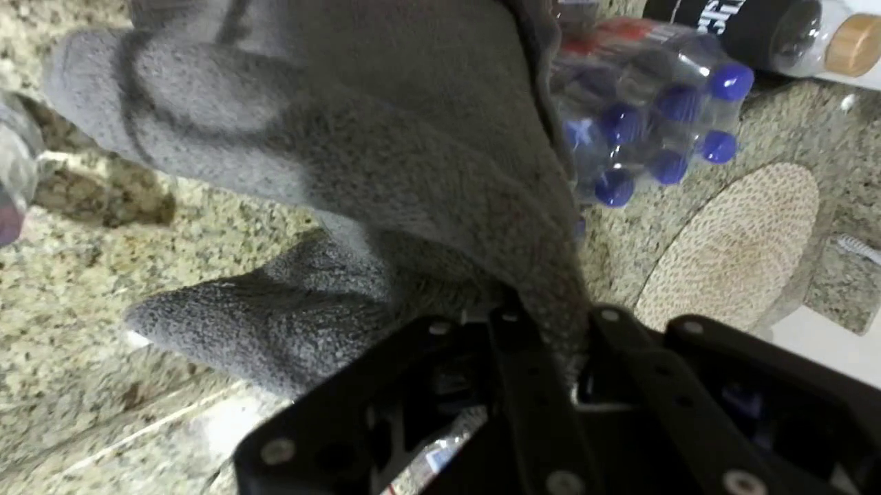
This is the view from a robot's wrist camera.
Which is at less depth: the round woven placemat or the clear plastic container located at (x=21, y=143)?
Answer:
the clear plastic container
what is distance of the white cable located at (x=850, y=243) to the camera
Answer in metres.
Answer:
about 0.83 meters
